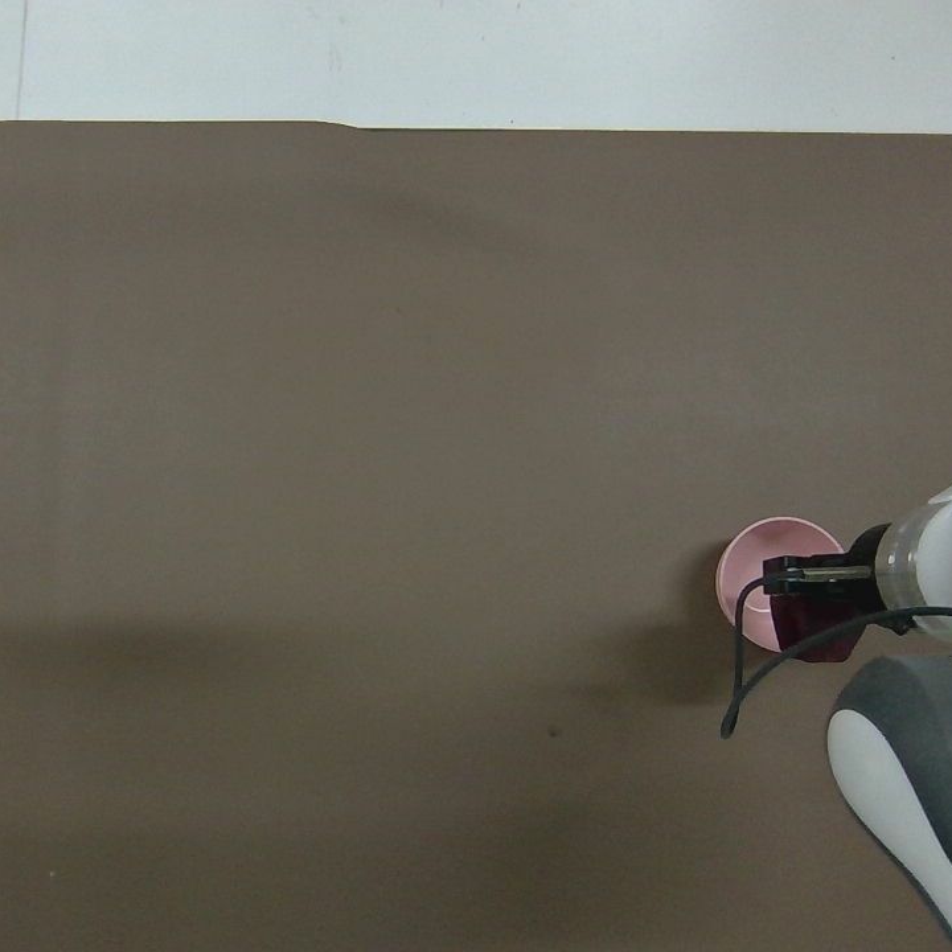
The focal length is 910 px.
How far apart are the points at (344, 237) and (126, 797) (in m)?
0.579
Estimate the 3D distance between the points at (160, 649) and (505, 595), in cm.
33.1
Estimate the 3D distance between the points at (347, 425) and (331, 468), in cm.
4.5
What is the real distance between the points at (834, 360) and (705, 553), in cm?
23.5
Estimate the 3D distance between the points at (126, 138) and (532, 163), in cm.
41.6
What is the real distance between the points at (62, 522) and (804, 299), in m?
0.760
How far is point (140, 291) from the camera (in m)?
0.902
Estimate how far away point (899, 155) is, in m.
0.932
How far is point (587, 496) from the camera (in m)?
0.884
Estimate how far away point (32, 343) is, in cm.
89.1
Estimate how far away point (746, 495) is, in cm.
88.6
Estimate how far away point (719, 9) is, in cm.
96.4
